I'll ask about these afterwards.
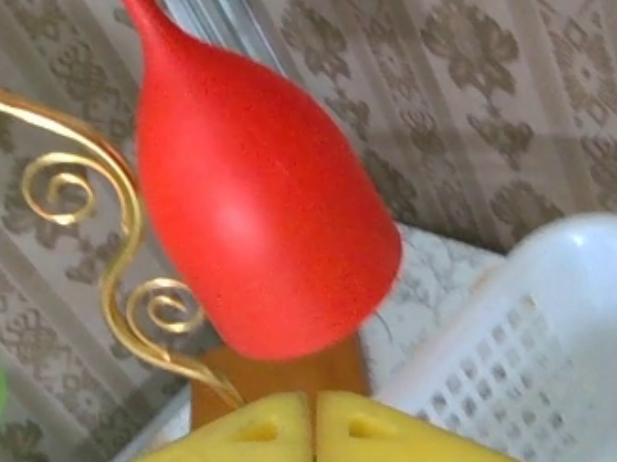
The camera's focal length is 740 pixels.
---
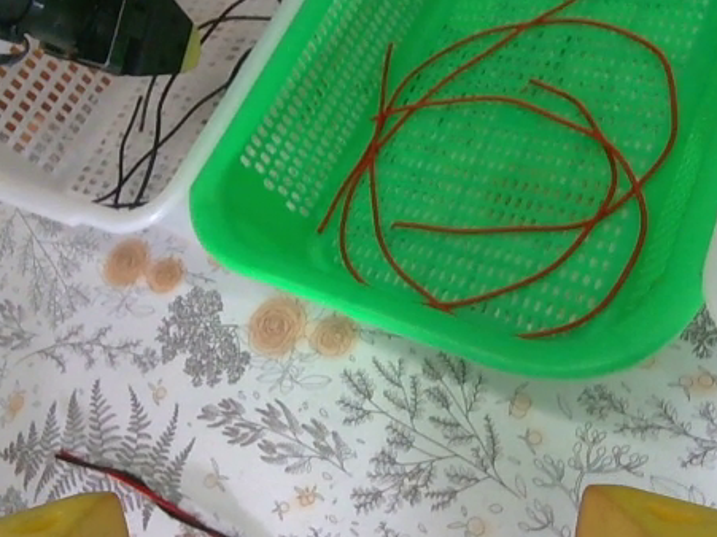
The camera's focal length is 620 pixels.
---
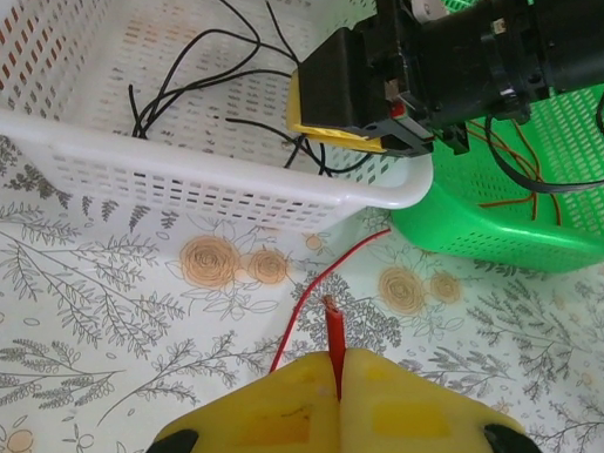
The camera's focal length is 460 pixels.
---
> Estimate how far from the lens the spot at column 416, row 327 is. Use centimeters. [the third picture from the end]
The spot at column 416, row 327 sits about 49.3 cm away.
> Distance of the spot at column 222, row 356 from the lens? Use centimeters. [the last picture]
Maybe 28.8 cm.
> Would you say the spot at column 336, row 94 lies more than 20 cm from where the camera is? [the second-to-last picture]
Yes.
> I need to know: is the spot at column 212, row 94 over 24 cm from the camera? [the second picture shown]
Yes.
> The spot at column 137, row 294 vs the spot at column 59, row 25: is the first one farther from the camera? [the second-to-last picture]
Yes.
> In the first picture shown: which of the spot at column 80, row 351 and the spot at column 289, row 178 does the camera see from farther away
The spot at column 80, row 351 is further away.
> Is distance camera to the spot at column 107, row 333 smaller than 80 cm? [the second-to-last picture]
Yes.
